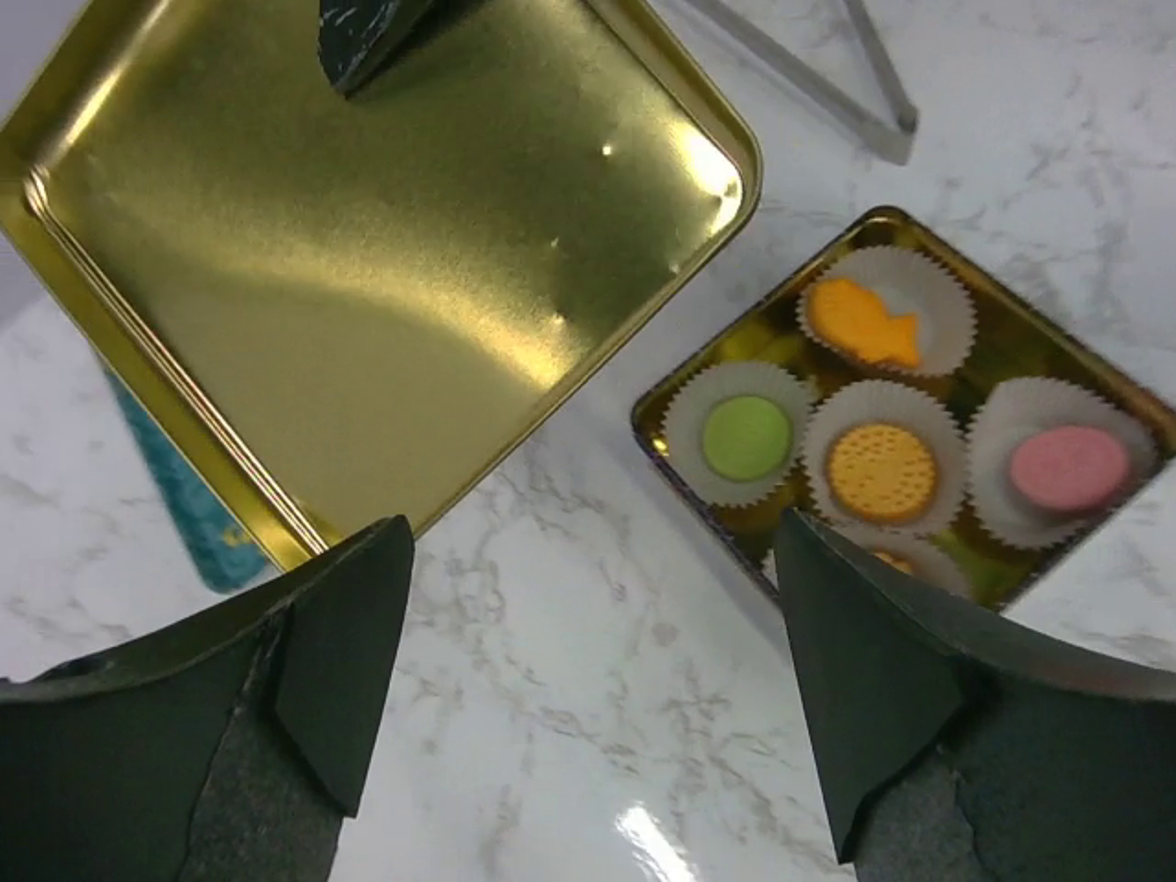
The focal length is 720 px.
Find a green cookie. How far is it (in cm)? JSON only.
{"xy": [748, 430], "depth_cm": 36.5}
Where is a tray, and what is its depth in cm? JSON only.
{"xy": [1018, 340], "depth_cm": 32.8}
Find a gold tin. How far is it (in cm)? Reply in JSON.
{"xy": [350, 294], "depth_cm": 21.0}
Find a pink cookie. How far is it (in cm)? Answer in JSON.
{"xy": [1072, 469], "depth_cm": 30.8}
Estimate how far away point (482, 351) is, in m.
0.203
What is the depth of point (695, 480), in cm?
35.3
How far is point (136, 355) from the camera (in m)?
0.225
